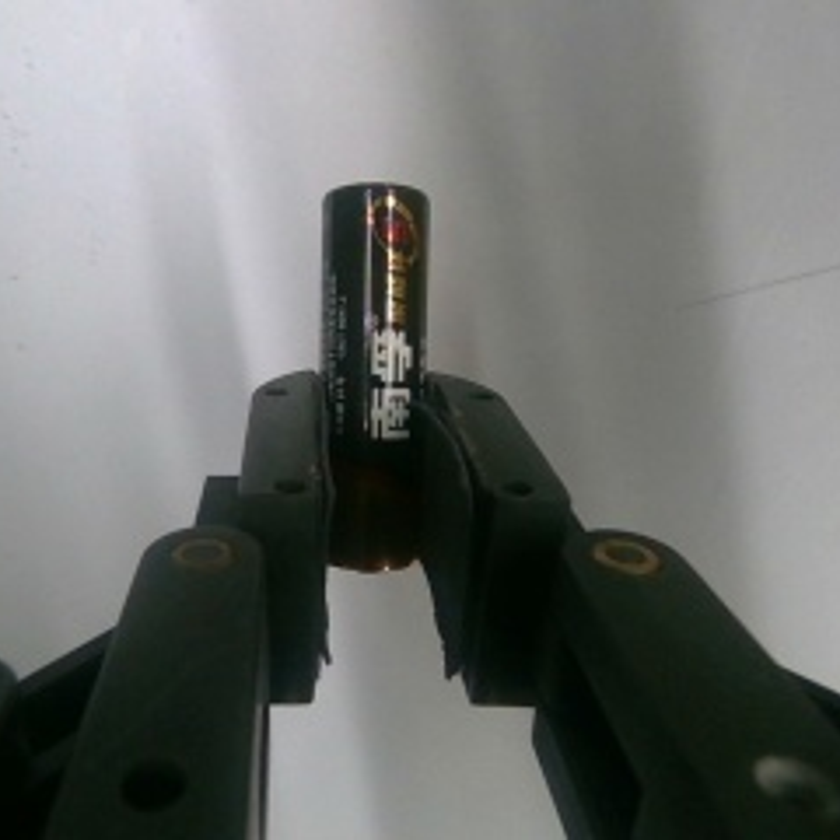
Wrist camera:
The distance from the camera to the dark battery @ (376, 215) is 8cm.
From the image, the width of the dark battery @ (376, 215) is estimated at 1cm.
